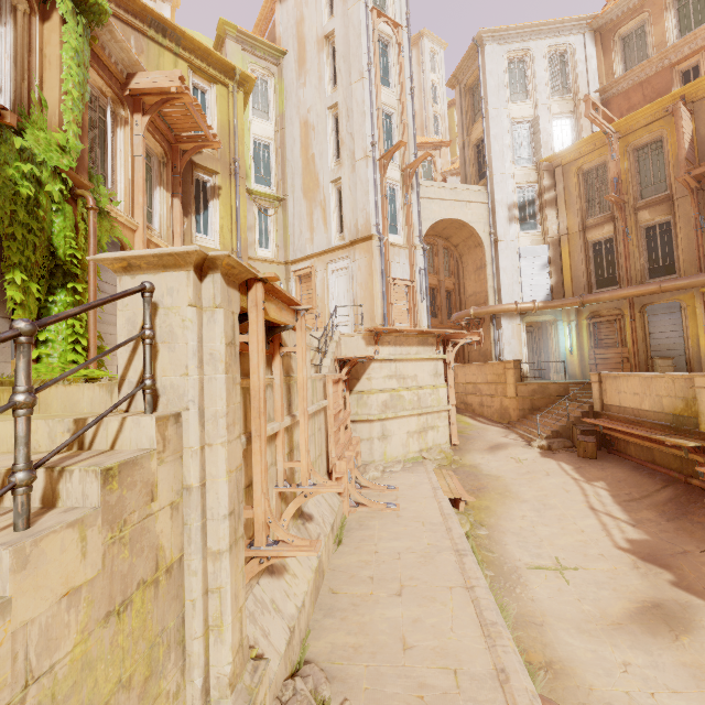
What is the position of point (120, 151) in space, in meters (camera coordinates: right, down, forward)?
(-6.66, -5.77, 10.12)

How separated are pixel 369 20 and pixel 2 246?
1926 cm

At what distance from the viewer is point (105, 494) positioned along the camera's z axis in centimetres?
199

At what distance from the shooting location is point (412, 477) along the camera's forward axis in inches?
462

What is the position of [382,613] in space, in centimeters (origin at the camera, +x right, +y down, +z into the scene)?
(45, 385, 521)

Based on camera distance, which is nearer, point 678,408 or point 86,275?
point 86,275

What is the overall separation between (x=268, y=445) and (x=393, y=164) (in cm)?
1714

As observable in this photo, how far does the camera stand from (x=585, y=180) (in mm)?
18844

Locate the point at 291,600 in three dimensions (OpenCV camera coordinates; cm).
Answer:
(-80, 324, 460)

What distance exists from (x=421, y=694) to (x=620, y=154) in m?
22.7

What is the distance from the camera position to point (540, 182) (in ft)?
65.6

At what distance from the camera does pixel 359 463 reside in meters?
12.7

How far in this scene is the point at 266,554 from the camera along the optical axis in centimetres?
325

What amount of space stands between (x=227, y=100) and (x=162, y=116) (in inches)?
177

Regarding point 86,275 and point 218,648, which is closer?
point 218,648

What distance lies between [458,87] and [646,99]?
10499 mm

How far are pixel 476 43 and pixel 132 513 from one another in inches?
1096

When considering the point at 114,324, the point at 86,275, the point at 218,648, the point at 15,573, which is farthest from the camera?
the point at 114,324

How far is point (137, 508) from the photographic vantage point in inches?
87.7

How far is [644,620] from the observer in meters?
6.27

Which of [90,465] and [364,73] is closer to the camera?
[90,465]

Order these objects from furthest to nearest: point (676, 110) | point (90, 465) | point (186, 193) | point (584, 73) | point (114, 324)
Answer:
point (584, 73) > point (676, 110) > point (186, 193) > point (114, 324) > point (90, 465)

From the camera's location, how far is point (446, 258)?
31.8 metres
